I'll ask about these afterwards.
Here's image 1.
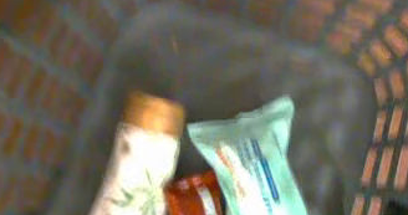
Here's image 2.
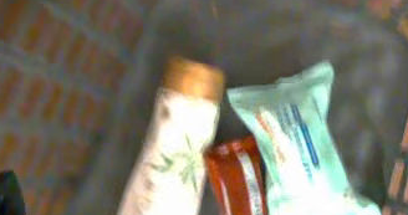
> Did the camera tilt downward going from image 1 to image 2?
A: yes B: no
A
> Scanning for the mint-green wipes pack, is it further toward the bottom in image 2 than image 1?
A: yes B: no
B
